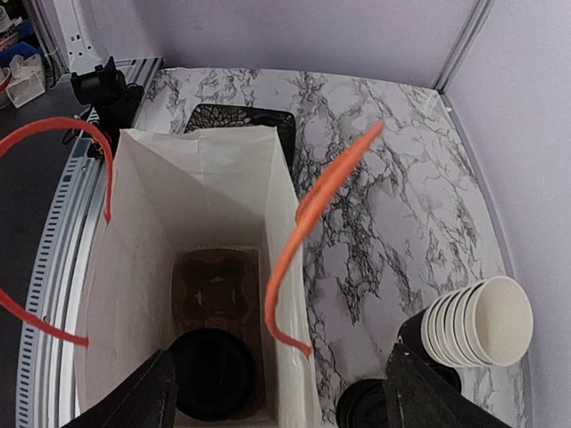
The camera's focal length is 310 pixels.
Prompt: How far to the side of the end effector does the black lid at pixel (215, 366) lie in centimeters? Roughly is fine.
Response: That's 6 centimetres left.

Prompt: how much further does the gripper need to advance to be level with the black lid at pixel (215, 366)
(Unit: centimeters) Roughly is fine.
Response: The black lid at pixel (215, 366): 10 centimetres.

Prompt: How much approach distance remains between the fingertips and the paper bag at pixel (205, 187) in centimeters? Roughly is fine.
Response: 17 centimetres in the pointing direction.

Prompt: From the end effector's own viewpoint, up or down to point at the black lid at pixel (215, 366)?
Response: Needs to go down.

Prompt: Whether the paper bag at pixel (205, 187) is to the gripper's right. (yes/no)
Response: No

